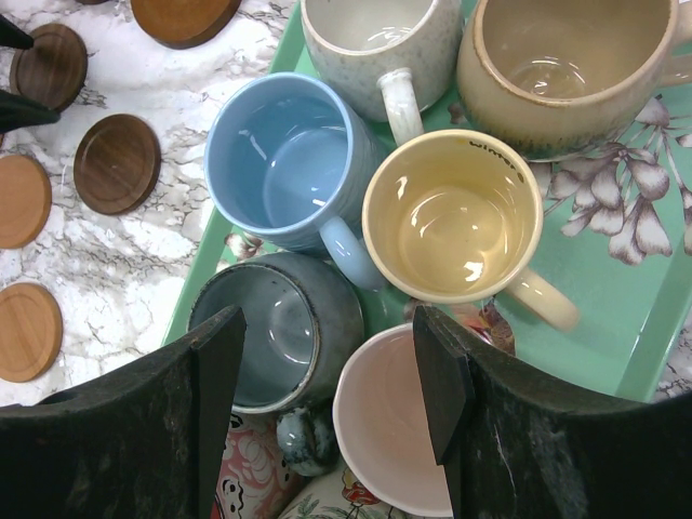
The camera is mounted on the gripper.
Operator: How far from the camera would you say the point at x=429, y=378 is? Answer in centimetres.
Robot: Approx. 12 centimetres
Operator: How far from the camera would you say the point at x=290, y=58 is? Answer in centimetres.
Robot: Approx. 33 centimetres
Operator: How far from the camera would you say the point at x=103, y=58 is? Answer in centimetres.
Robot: Approx. 39 centimetres
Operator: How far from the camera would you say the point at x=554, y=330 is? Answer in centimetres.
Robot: Approx. 27 centimetres
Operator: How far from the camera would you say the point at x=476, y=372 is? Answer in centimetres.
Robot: Approx. 9 centimetres
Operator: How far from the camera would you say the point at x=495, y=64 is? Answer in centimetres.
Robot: Approx. 26 centimetres
